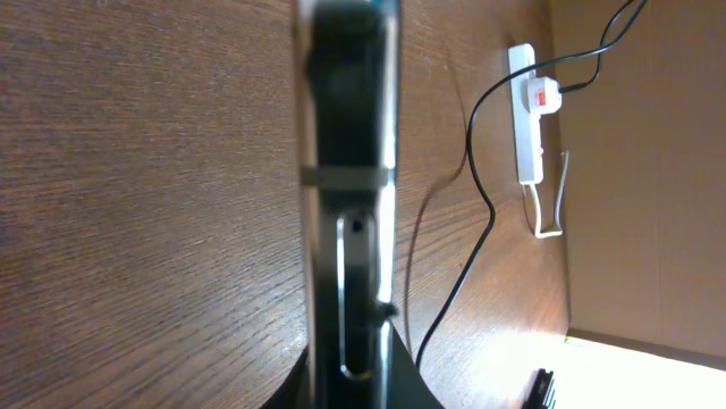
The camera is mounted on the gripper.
Is the surface at (224, 208) farther from the camera than the surface at (154, 102), or is it the other way around? Tell me briefly. Answer: The surface at (224, 208) is further.
Is the surface at (86, 326) farther from the camera than the surface at (482, 213), or is it the other way around? Tell me briefly. Answer: The surface at (482, 213) is further.
Is the surface at (225, 40) farther from the camera than the surface at (433, 240), or is it the other way around? Tell me briefly. Answer: The surface at (433, 240) is further.
Judge whether the surface at (77, 265) lies more than 20 cm away from the camera. Answer: No
What is the true 3D distance from the surface at (86, 326) to the surface at (482, 213)? Tell me briefly. Answer: 39.0 cm or so.
Judging from the image, how far is the surface at (433, 240) from the surface at (225, 40)? Tell me briefly. Answer: Straight line: 23.3 cm.
